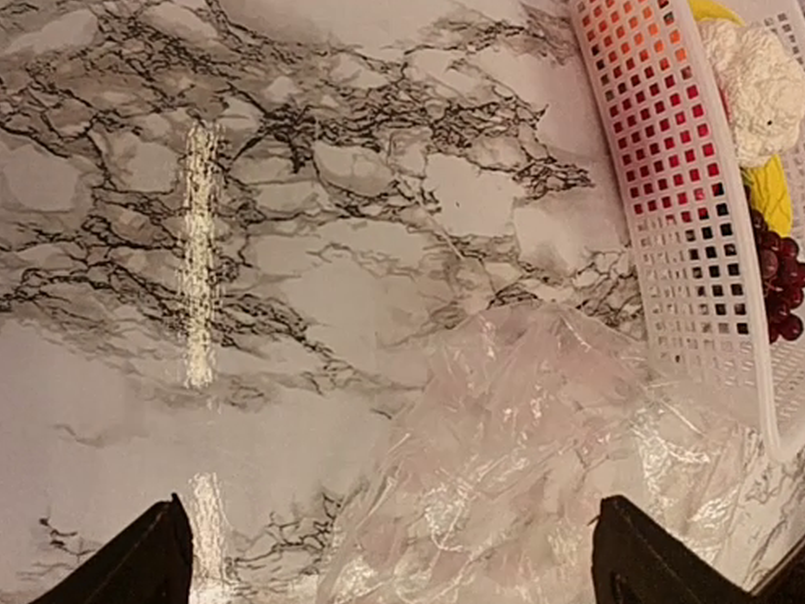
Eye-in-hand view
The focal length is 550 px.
To center on the white basket seen at (711, 319), the arm must translate right.
Ignoring sideways offset, the white basket seen at (711, 319) is ahead of the fingertips along the gripper's pointing direction by 16.6 cm.
